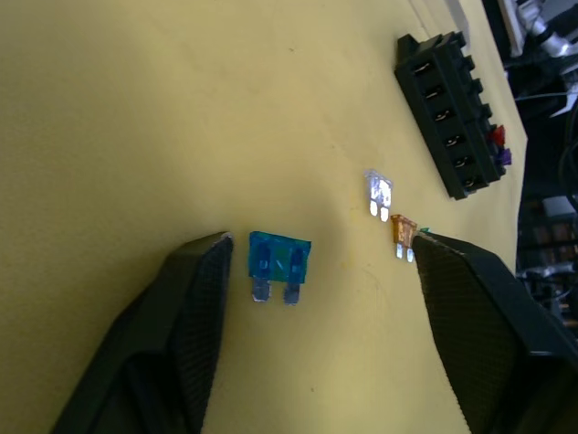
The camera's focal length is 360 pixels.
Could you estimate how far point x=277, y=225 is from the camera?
It's about 10.8 cm away.

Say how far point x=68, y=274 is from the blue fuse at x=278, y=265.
Roughly 4.9 cm.

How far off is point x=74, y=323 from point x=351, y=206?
Close to 9.9 cm.

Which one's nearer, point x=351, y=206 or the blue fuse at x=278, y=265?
Should be the blue fuse at x=278, y=265.

